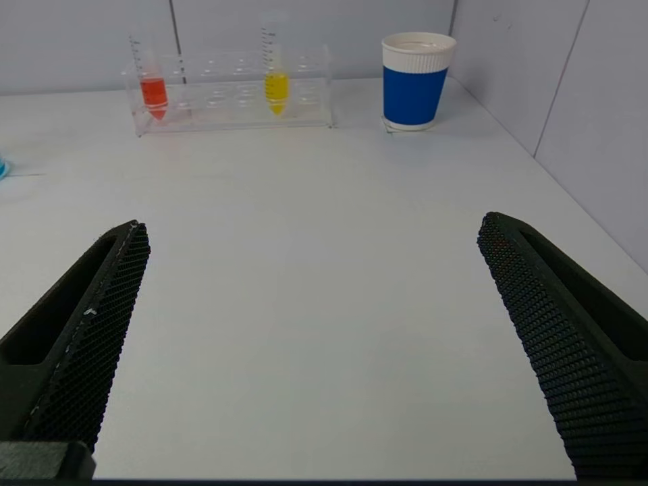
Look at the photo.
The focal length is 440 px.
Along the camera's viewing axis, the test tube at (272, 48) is 19.3 inches out.
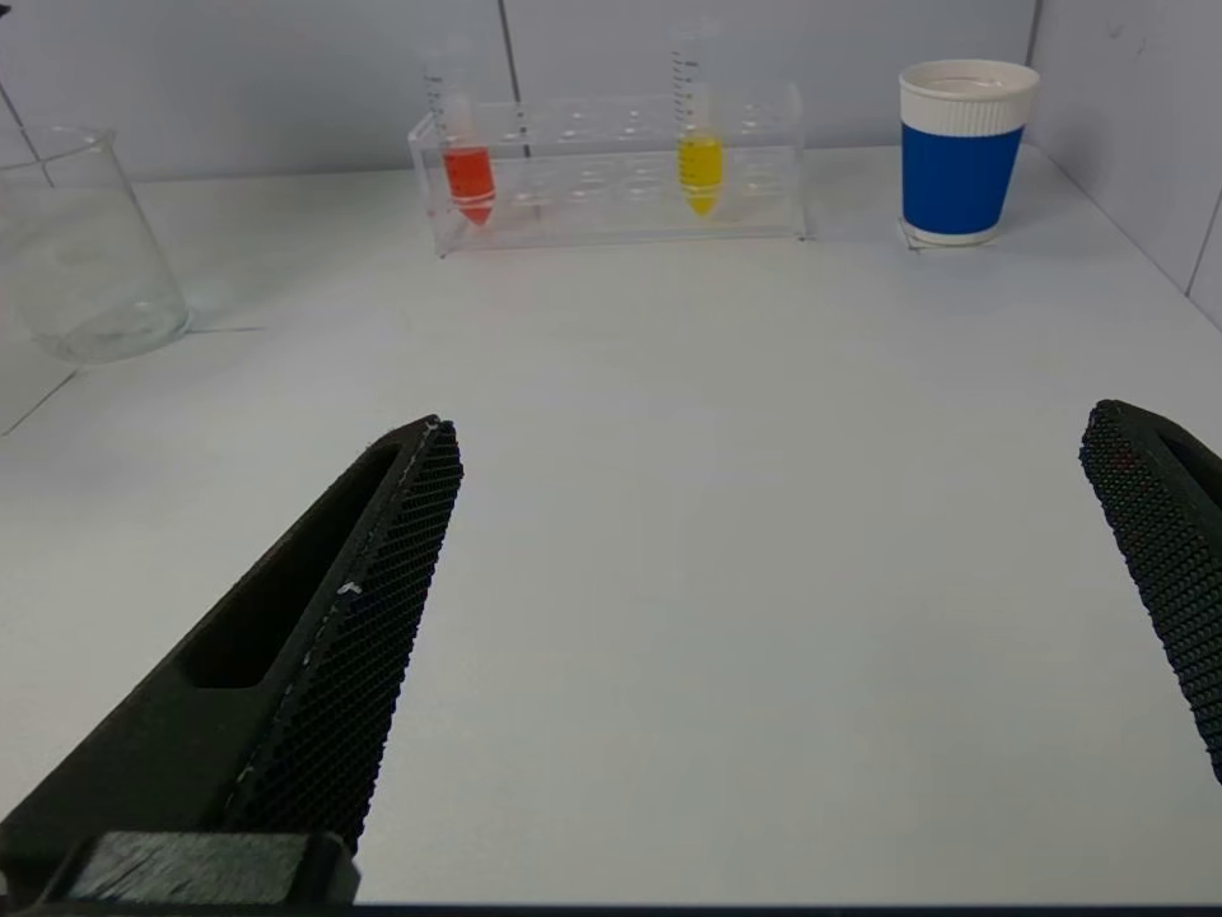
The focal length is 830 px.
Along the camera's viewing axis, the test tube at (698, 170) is 19.9 inches out.
